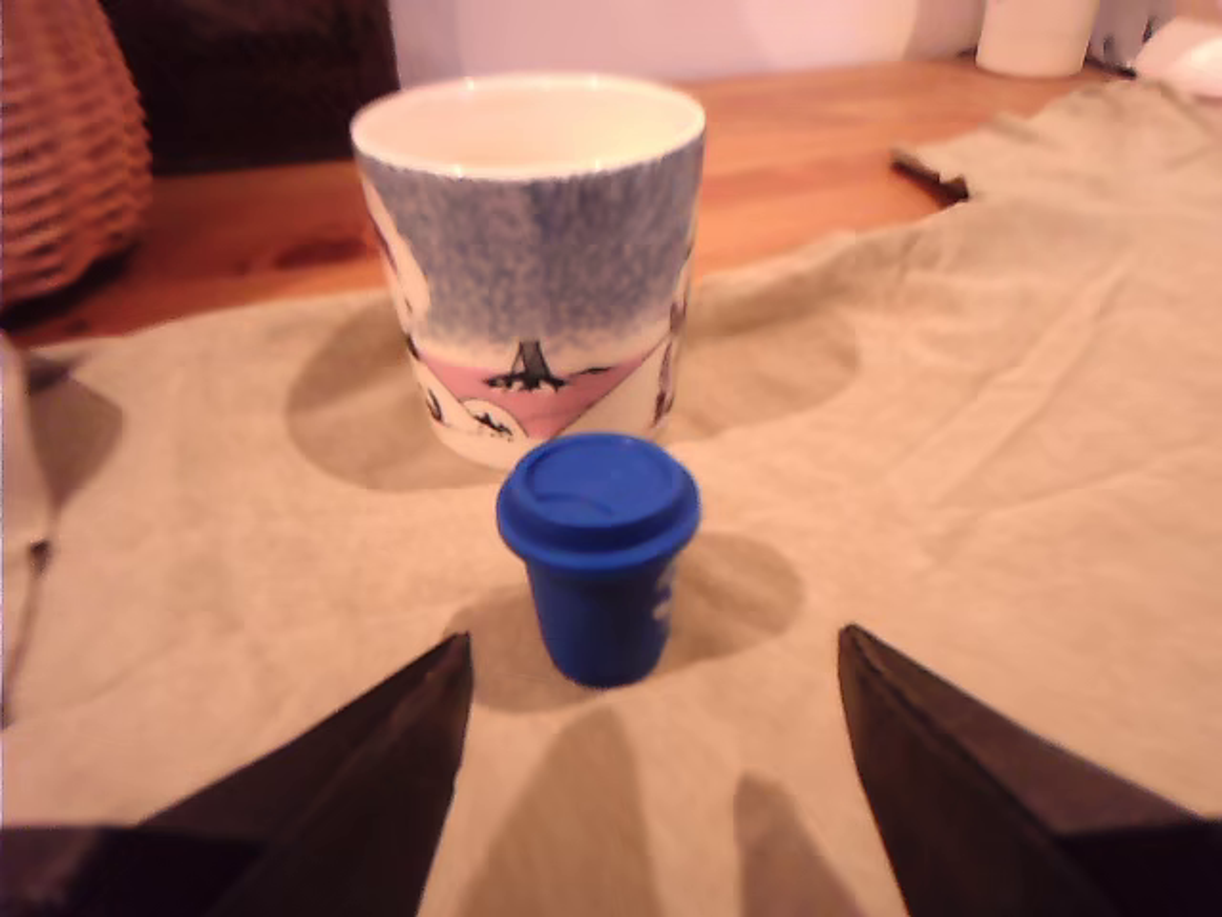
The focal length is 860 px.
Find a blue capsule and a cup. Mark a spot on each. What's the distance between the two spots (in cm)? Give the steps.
Blue capsule: at (598, 558), depth ~ 13.7 cm
Cup: at (529, 268), depth ~ 18.1 cm
Offset in the image plane ~ 5.8 cm
Depth offset = 18.1 - 13.7 = 4.4 cm
Straight-line distance = sqrt(offset in the image plane**2 + depth offset**2) = sqrt(5.8**2 + 4.4**2) = 7.3 cm
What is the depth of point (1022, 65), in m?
0.57
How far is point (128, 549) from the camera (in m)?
0.19
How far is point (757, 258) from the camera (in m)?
0.34
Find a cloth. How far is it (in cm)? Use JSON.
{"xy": [991, 476], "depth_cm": 21.4}
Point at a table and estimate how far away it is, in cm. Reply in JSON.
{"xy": [802, 153], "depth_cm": 44.4}
